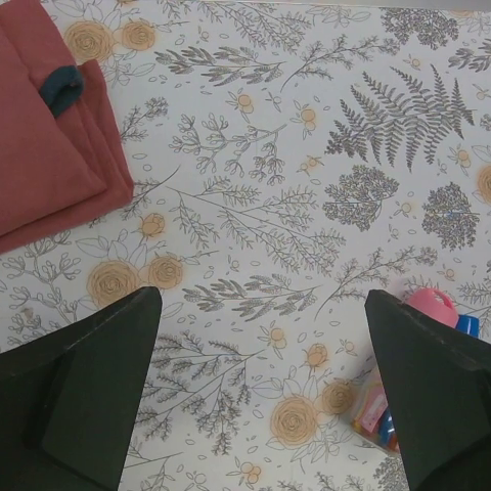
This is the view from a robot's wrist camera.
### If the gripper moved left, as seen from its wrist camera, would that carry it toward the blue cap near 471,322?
No.

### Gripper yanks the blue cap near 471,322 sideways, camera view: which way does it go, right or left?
Left.

